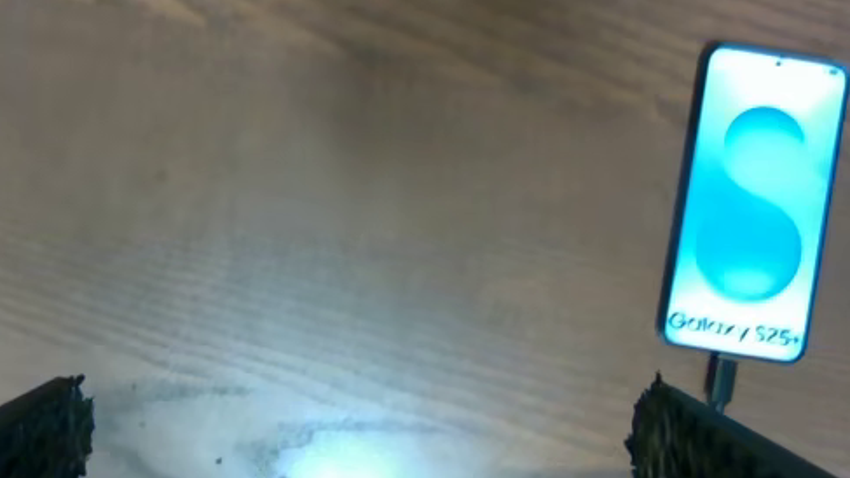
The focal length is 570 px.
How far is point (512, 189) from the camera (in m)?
0.296
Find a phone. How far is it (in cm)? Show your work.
Location: (770, 93)
Edges: (728, 354), (777, 51)
Span in pixels = √((777 − 728)² + (354 − 51)²) = 307 px
Actual span ≈ 15.9 cm
Distance = focal length × actual span / span in pixels = 570 × 15.9 / 307 = 29.5 cm
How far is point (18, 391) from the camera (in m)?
0.294
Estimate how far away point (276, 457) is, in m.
0.295
